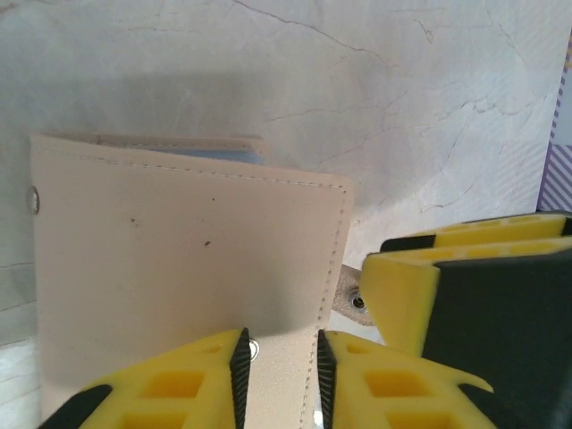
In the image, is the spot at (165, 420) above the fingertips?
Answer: no
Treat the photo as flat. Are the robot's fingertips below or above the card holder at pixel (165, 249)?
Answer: below
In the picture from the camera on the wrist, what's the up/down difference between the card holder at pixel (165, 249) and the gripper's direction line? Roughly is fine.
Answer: up: 3 cm
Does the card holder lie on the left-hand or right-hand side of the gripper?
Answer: left
